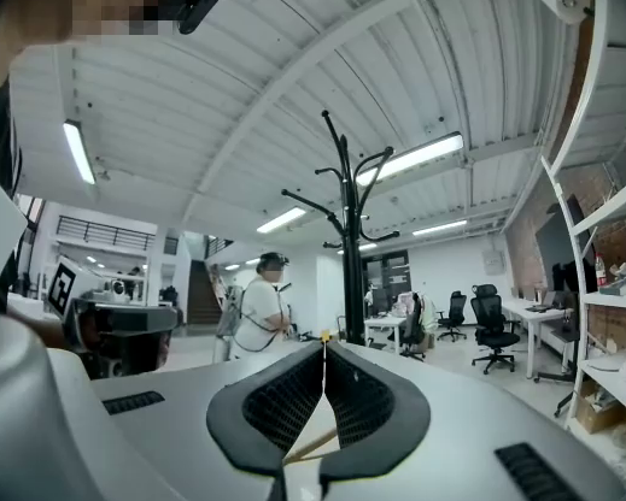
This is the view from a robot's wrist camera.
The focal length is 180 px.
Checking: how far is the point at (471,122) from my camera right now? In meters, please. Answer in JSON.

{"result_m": 1.37}

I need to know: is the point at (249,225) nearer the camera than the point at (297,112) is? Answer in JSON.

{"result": false}

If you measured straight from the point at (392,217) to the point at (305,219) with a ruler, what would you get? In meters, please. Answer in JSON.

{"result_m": 2.04}

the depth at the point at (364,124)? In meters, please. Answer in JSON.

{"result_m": 1.68}

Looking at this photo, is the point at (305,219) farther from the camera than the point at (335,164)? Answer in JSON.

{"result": true}

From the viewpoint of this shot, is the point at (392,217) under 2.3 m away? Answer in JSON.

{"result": false}

